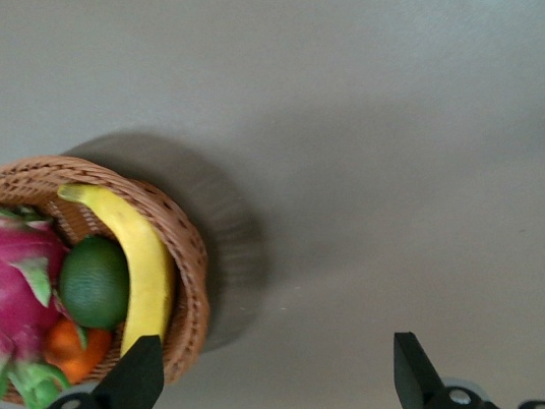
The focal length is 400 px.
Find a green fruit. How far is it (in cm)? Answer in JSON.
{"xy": [95, 282], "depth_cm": 34.5}
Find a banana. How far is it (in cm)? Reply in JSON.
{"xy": [149, 258], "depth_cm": 34.4}
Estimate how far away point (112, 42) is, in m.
0.348
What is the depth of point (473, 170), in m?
0.321
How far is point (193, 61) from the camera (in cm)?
33.9
